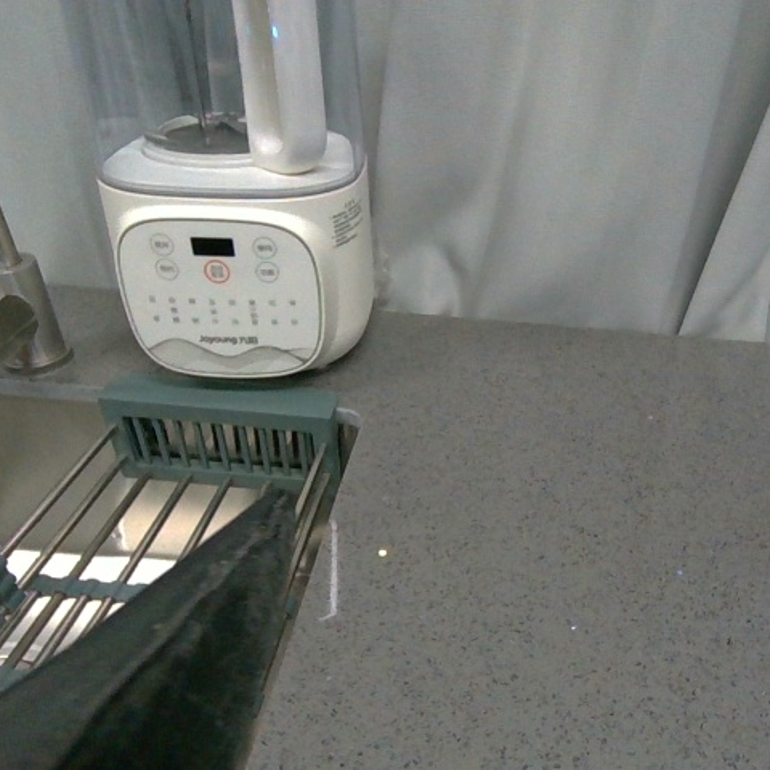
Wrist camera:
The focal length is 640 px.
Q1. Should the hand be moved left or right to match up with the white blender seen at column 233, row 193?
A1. left

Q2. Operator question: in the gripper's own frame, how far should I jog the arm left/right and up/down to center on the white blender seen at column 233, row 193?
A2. 187 millimetres to the left, 38 millimetres down

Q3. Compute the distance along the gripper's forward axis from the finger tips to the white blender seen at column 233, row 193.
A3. 394 millimetres

